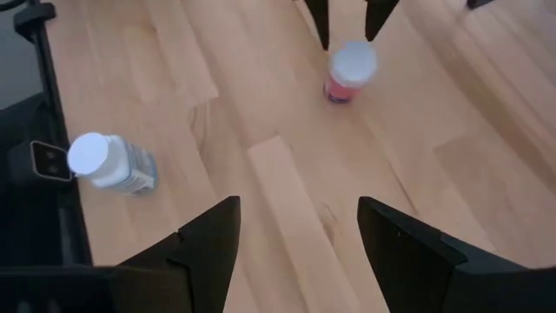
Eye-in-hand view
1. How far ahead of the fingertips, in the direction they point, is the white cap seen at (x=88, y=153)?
133mm
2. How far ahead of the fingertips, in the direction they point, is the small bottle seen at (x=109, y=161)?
134mm
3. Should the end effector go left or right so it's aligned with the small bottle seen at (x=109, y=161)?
left
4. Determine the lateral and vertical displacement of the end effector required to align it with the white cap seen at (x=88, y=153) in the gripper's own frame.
174mm left, 26mm down
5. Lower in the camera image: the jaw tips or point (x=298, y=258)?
point (x=298, y=258)
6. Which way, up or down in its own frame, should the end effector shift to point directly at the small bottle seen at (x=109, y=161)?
down
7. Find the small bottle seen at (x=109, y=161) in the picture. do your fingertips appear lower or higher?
lower
